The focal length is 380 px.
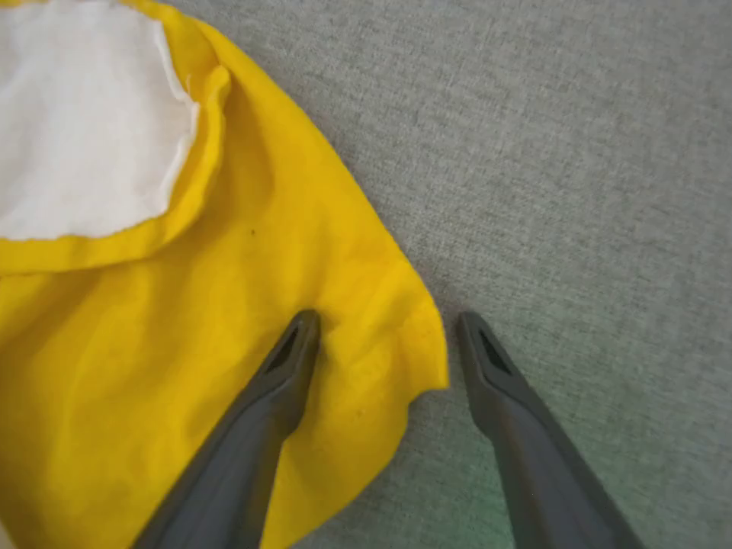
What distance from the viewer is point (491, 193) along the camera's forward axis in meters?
0.104

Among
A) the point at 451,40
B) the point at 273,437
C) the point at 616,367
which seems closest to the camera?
the point at 273,437

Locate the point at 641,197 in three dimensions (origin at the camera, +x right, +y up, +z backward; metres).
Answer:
(0.080, 0.022, -0.103)

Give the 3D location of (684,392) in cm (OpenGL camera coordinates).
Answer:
(8.4, -3.1, -9.3)

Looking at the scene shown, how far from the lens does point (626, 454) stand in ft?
0.300

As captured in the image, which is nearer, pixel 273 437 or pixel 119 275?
pixel 273 437

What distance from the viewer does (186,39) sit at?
0.096 metres

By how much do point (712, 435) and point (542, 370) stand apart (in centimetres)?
4.9

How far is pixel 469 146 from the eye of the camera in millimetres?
107

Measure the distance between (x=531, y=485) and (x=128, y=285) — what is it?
98 mm

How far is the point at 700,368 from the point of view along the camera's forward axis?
0.094 m

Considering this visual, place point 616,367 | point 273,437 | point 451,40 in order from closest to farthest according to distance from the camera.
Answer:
point 273,437 < point 616,367 < point 451,40

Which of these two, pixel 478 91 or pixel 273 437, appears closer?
pixel 273 437

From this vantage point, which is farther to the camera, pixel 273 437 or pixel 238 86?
pixel 238 86

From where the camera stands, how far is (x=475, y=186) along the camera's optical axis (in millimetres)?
105

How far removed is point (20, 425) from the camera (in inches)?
3.68

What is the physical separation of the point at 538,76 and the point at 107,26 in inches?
4.66

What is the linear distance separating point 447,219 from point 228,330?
0.064 m

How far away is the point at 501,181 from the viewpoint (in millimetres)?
105

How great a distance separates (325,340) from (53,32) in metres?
0.103

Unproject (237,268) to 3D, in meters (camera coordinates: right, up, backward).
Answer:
(-0.033, 0.002, -0.099)

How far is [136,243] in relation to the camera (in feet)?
0.293

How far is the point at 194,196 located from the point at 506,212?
0.081 m
